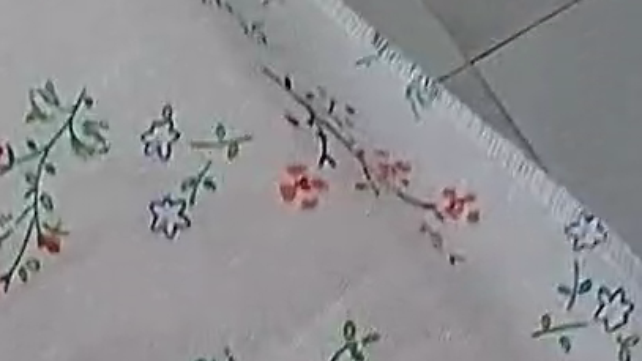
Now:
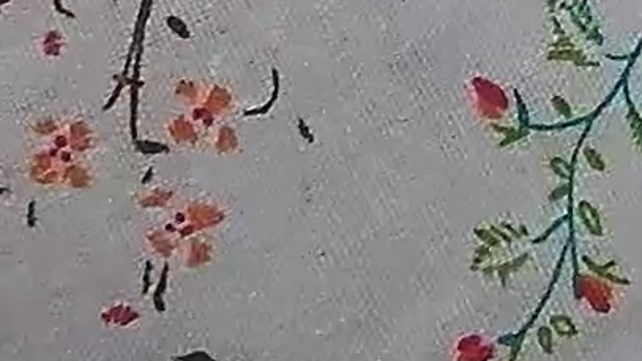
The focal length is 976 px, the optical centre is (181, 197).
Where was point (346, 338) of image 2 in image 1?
out of view
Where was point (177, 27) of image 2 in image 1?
out of view
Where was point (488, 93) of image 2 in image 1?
out of view
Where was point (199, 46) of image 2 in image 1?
out of view
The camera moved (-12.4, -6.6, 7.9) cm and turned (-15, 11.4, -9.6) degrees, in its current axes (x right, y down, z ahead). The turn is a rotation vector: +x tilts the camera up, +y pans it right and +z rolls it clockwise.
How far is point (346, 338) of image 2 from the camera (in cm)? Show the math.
In image 1: out of view, so can't triangulate
Estimated depth ≈ 12.5 cm
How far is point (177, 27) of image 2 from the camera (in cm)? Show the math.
In image 1: out of view, so can't triangulate
Estimated depth ≈ 13.4 cm
